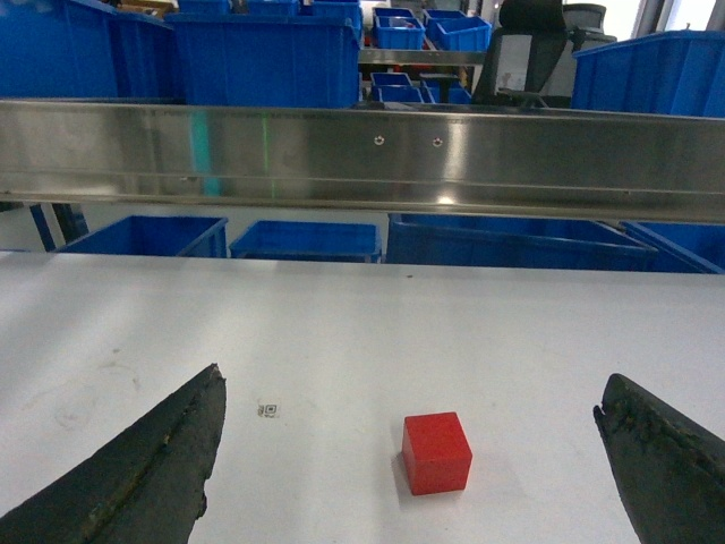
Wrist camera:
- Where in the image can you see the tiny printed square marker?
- (269,409)
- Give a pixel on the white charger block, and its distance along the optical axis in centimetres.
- No white charger block in view, so I can't say.
